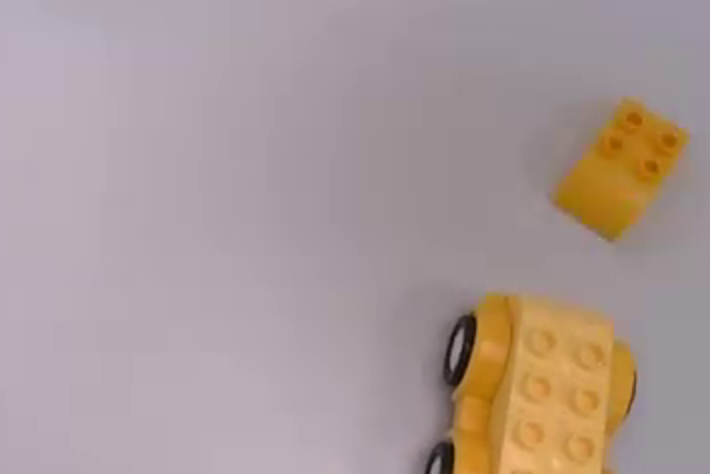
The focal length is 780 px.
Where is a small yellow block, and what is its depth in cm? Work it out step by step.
Pixel: (621, 169)
Edges: (583, 222), (659, 116)
Size in pixels = √((659 − 583)² + (222 − 116)²) = 130 px
Actual size ≈ 5.4 cm
Distance from the camera = focal length × actual size ÷ size in pixels = 780 × 5.4 ÷ 130 = 32.4 cm
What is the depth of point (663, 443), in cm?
28.9
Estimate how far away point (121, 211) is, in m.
0.316
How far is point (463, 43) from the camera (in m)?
0.358
